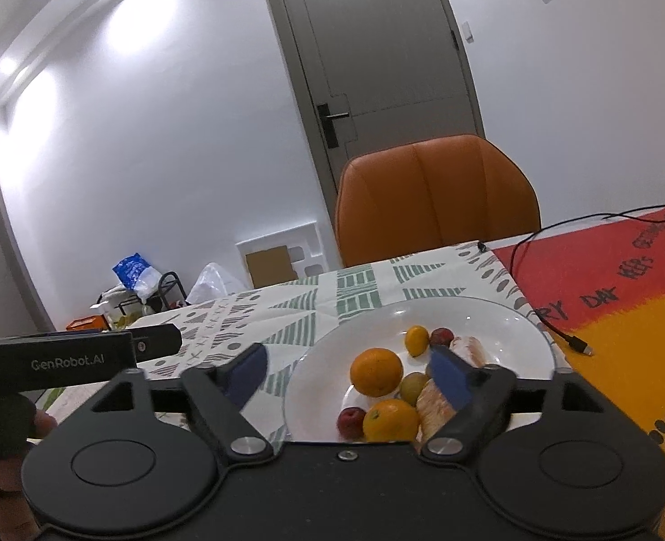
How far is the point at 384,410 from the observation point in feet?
0.681

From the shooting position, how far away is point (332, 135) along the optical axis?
1.578m

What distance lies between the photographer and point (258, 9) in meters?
1.329

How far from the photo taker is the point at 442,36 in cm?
132.8

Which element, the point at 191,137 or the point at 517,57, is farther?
the point at 191,137

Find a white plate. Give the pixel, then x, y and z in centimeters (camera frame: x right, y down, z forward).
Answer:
[495,318], at (14.2, 4.2, 26.5)

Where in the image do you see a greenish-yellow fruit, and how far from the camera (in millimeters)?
(413, 387), 238 millimeters

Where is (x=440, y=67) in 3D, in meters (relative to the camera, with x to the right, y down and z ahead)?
(0.530, -1.020, 1.396)

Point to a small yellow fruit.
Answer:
[417,339]

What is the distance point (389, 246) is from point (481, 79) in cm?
118.4

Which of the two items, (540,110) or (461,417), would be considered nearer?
(461,417)

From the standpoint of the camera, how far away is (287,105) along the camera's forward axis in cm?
153.2

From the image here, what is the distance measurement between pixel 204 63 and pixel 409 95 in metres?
1.102

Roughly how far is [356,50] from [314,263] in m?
1.142

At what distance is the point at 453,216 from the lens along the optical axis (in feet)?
2.464

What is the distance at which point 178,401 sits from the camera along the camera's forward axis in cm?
8.1

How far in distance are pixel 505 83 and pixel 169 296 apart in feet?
6.945

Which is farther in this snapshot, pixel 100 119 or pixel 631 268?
pixel 100 119

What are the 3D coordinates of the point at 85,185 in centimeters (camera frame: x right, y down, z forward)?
(-166.5, -56.2, 173.9)

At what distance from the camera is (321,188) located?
1.684m

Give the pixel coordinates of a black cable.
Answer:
(563, 334)
